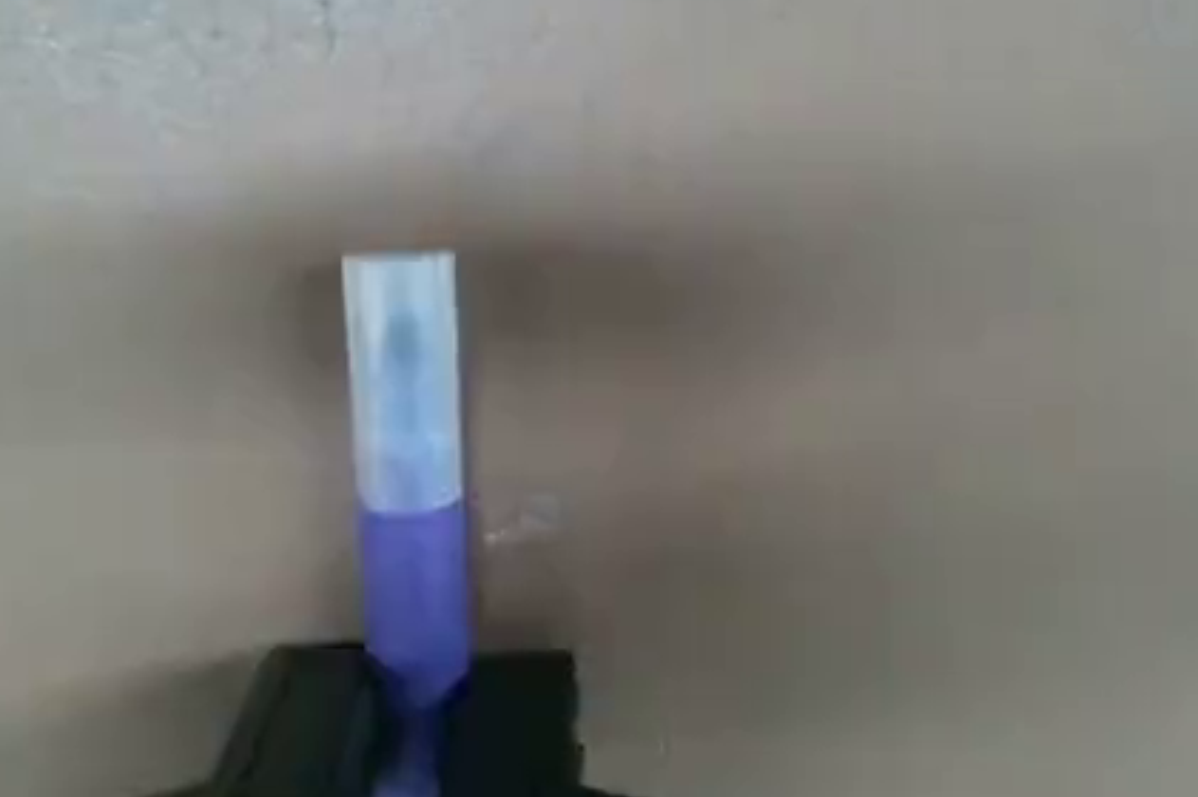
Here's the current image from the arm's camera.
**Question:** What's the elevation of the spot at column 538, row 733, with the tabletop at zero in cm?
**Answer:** approximately 4.0 cm

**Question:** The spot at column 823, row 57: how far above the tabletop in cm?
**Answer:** approximately 0.0 cm

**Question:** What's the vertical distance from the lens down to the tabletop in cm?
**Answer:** approximately 15.6 cm

